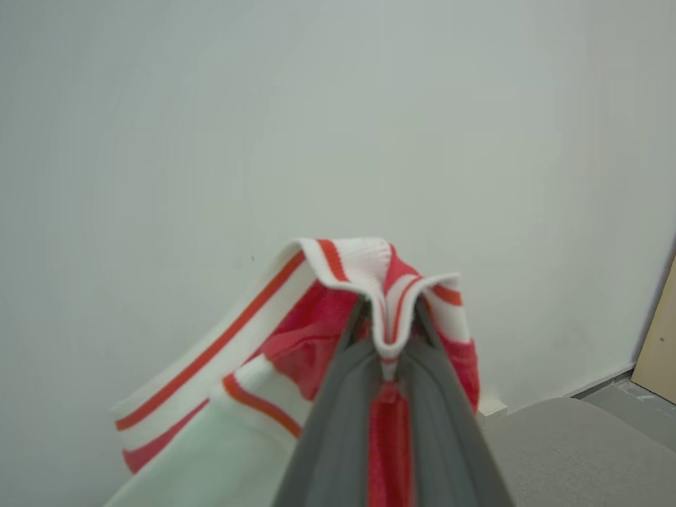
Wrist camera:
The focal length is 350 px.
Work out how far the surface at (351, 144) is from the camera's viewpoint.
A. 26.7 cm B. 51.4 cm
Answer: B
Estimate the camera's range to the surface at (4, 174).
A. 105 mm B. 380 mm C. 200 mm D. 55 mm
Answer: B
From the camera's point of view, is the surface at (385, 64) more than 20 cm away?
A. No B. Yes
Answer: B
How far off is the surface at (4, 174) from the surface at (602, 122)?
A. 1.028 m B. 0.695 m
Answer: A
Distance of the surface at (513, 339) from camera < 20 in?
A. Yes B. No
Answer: B
